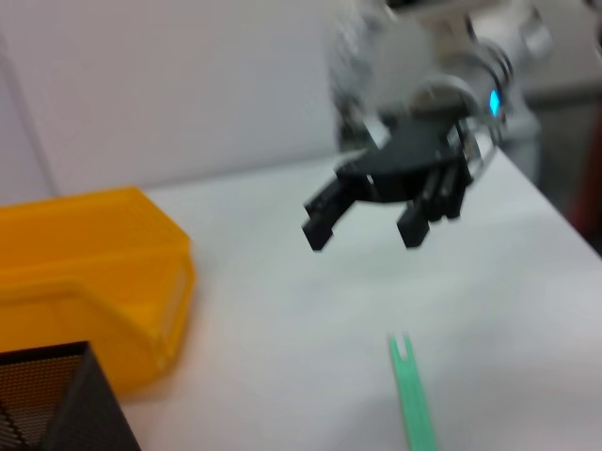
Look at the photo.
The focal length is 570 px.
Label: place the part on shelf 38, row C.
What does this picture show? It shows a robot arm with a black gripper held over a white table that has a yellow-orange bin and a slim green object on it.
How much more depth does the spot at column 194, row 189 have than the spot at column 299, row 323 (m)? 0.291m
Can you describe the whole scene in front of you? I see a white tabletop with a yellow-orange bin on the left and a thin green object lying near the front. A robot arm with a black two-fingered gripper reaches in from the upper right, and a dark textured piece shows in the lower left corner. The background is blurry, with a pale surface behind the table.
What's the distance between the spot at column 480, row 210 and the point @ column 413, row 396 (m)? 0.262m
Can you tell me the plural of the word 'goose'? Geese
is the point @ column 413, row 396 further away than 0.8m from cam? No
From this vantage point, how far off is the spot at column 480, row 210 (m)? 0.585m
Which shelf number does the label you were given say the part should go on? The label says it should go on shelf 38.
